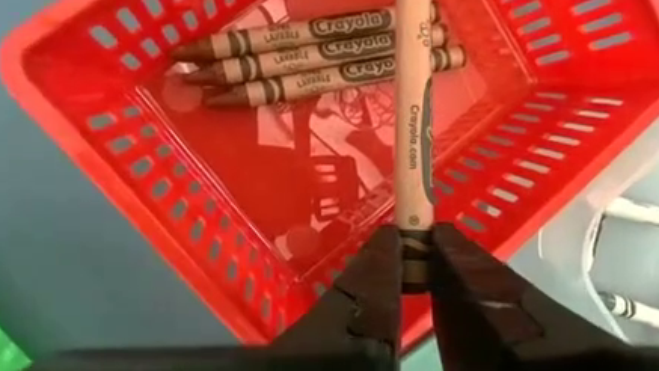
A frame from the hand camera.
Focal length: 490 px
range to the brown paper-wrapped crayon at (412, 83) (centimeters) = 10.5
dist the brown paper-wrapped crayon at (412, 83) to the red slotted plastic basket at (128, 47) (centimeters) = 7.6
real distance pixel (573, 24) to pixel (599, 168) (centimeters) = 5.6
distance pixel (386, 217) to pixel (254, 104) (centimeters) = 6.3
